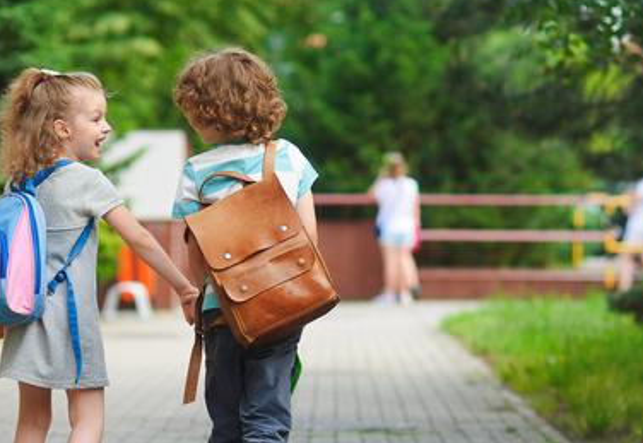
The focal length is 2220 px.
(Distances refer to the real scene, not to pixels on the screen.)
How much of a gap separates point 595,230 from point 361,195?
4.36 m

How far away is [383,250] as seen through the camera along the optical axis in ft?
106

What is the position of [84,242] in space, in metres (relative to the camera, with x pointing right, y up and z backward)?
(-0.81, -0.07, -7.55)

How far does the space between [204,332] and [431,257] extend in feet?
90.1

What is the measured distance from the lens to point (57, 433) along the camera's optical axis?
12.0 m

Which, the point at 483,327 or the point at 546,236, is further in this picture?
the point at 546,236

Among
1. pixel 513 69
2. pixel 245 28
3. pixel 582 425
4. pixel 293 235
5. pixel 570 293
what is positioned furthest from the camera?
pixel 245 28

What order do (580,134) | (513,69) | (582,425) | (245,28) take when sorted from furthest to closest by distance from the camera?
1. (245,28)
2. (513,69)
3. (580,134)
4. (582,425)

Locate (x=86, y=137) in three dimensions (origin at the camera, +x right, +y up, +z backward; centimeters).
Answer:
(-80, 29, -757)

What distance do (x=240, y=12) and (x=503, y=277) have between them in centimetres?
2146

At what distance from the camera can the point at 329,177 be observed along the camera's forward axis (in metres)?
35.8

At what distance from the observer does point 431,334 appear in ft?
77.4

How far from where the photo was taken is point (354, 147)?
35.7 meters

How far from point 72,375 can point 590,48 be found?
6.49m

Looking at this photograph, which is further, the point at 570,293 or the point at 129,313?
the point at 570,293

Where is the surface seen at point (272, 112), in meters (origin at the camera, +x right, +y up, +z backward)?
(-0.16, 0.36, -7.30)

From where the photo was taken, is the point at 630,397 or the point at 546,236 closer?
the point at 630,397

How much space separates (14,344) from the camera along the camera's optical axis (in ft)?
24.5

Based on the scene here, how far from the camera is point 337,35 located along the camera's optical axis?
36.3 meters

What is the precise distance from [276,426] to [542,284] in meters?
26.7

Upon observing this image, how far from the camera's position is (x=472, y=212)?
1355 inches

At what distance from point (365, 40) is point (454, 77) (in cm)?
1431

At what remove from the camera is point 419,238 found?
33.9 meters
